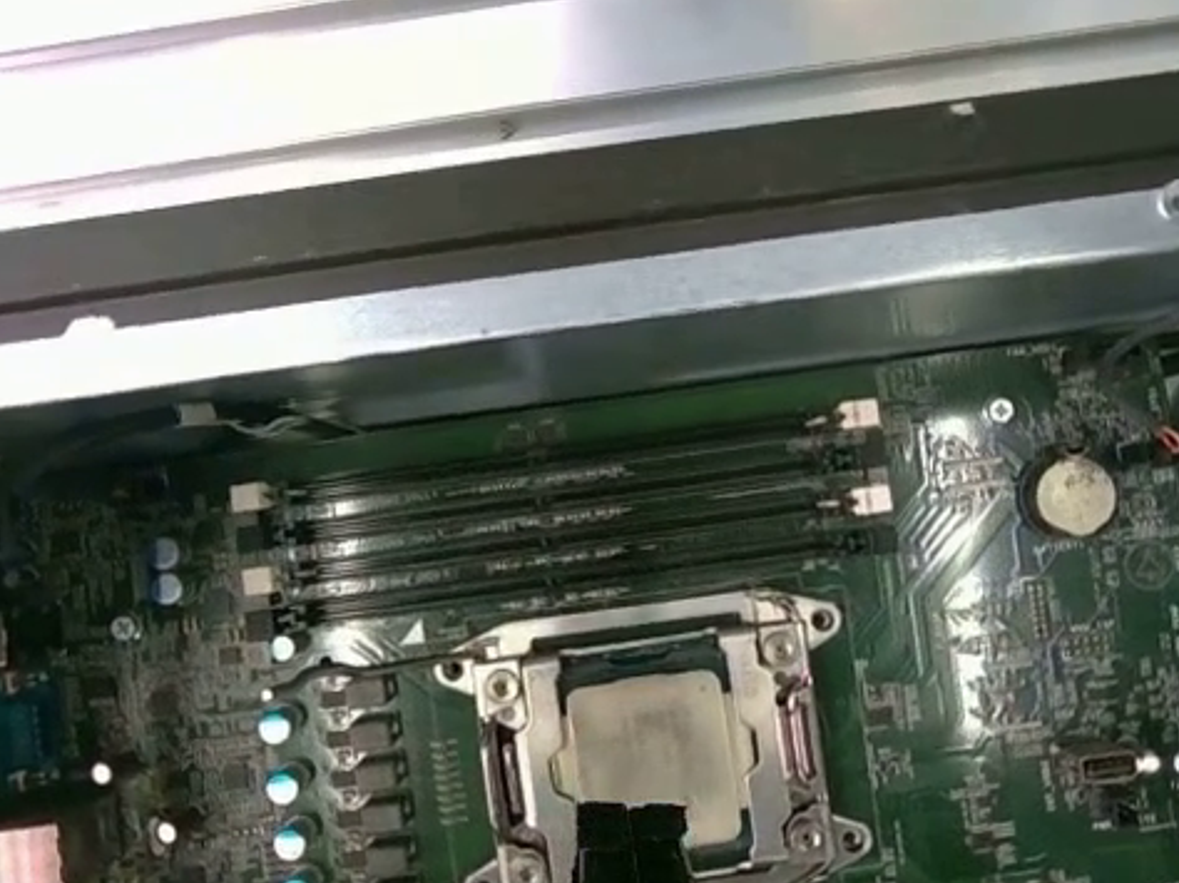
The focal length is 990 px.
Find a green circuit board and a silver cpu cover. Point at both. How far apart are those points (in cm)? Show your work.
Green circuit board: pixel (1006, 650), depth ≈ 24.8 cm
Silver cpu cover: pixel (680, 700), depth ≈ 24.1 cm
Offset in the image plane ≈ 8.4 cm
Depth offset = 24.8 - 24.1 = 0.7 cm
Straight-line distance = sqrt(offset in the image plane^2 + depth offset^2) = sqrt(8.4^2 + 0.7^2) = 8.4 cm
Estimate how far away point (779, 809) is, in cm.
24.0
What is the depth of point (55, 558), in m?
0.252
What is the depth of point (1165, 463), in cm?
24.0
